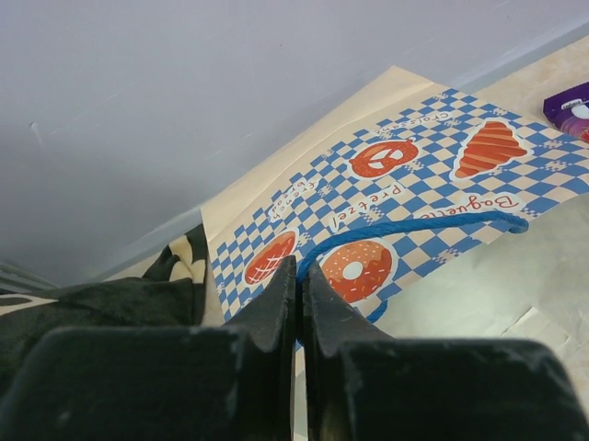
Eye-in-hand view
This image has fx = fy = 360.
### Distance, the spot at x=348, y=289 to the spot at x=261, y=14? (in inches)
13.2

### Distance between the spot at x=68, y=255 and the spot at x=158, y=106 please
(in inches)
13.0

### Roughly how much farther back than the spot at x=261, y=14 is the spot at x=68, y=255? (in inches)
8.1

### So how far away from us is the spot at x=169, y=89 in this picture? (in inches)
16.7

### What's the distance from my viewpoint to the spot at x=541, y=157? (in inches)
9.0

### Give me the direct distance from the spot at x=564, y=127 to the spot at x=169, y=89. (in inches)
19.1

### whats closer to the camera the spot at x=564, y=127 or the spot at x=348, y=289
spot at x=348, y=289

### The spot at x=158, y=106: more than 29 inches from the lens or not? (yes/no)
No.

